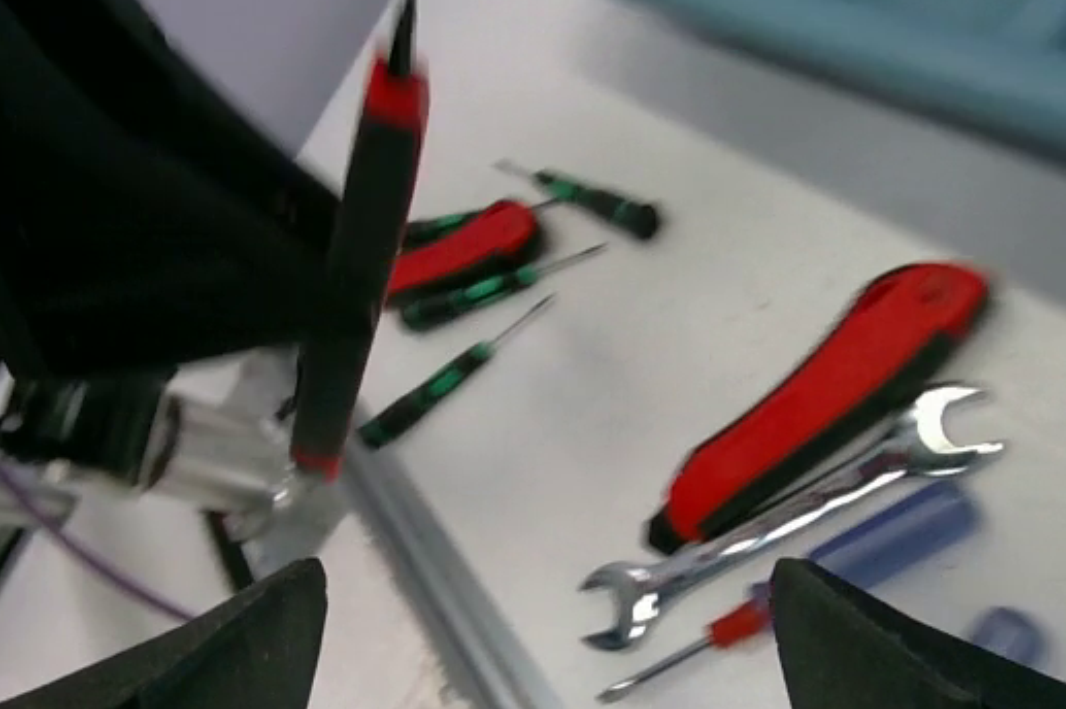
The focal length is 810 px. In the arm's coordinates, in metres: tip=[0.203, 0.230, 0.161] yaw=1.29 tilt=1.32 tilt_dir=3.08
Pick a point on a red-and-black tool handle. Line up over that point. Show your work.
Red-and-black tool handle: at (918, 312)
Spot straight below the gripper: (877, 670)
Offset right in the image ~ 0.040 m
Offset up in the image ~ 0.113 m
Image right, in the arm's axes = (cos(yaw), sin(yaw)) = (cos(1.29), sin(1.29)) = (0.277, 0.961)
Image up, in the arm's axes = (-sin(yaw), cos(yaw)) = (-0.961, 0.277)
Move = offset right * image right + offset up * image up = 0.040 * (0.277, 0.961) + 0.113 * (-0.961, 0.277) = (-0.098, 0.070) m
New position = tip + move = (0.203, 0.230) + (-0.098, 0.070) = (0.105, 0.300) m
Length of the move = sqrt((-0.098)**2 + 0.070**2) = 0.120 m
Lined up already (within 0.02 m)? 0.120 >= 0.02, so no
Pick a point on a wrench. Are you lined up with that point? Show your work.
Wrench: at (918, 446)
Spot straight below the gripper: (877, 670)
Offset right in the image ~ 0.027 m
Offset up in the image ~ 0.072 m
Image right, in the arm's axes = (cos(yaw), sin(yaw)) = (cos(1.29), sin(1.29)) = (0.277, 0.961)
Image up, in the arm's axes = (-sin(yaw), cos(yaw)) = (-0.961, 0.277)
Move = offset right * image right + offset up * image up = 0.027 * (0.277, 0.961) + 0.072 * (-0.961, 0.277) = (-0.062, 0.046) m
New position = tip + move = (0.203, 0.230) + (-0.062, 0.046) = (0.141, 0.276) m
Length of the move = sqrt((-0.062)**2 + 0.046**2) = 0.077 m
Lined up (within 0.02 m)? 0.077 >= 0.02, so no
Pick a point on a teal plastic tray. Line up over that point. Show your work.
Teal plastic tray: at (908, 23)
Spot straight below the gripper: (877, 670)
Offset right in the image ~ 0.069 m
Offset up in the image ~ 0.161 m
Image right, in the arm's axes = (cos(yaw), sin(yaw)) = (cos(1.29), sin(1.29)) = (0.277, 0.961)
Image up, in the arm's axes = (-sin(yaw), cos(yaw)) = (-0.961, 0.277)
Move = offset right * image right + offset up * image up = 0.069 * (0.277, 0.961) + 0.161 * (-0.961, 0.277) = (-0.136, 0.111) m
New position = tip + move = (0.203, 0.230) + (-0.136, 0.111) = (0.067, 0.341) m
Length of the move = sqrt((-0.136)**2 + 0.111**2) = 0.176 m
Lined up already (within 0.02 m)? 0.176 >= 0.02, so no
